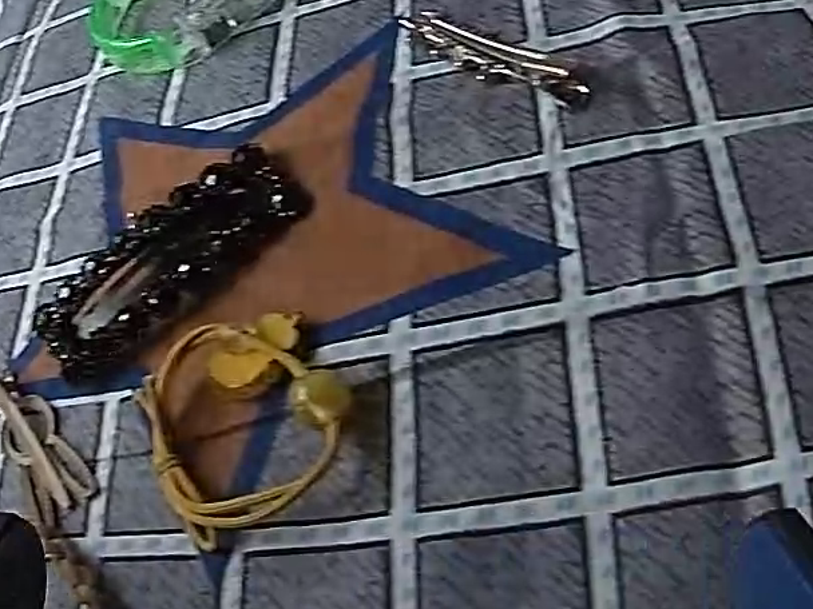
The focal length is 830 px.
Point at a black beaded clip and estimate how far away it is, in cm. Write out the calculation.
Position in the image: (177, 258)
Edge pixels: (56, 360), (280, 163)
Size in pixels = √((280 - 56)² + (360 - 163)²) = 298 px
Real size ≈ 8.0 cm
Distance = focal length × real size / size in pixels = 830 × 8.0 / 298 = 22.3 cm
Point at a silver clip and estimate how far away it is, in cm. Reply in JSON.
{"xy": [498, 58], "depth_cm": 20.8}
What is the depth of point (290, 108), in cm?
23.5
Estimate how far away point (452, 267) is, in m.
0.190
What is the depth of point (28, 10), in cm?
32.5
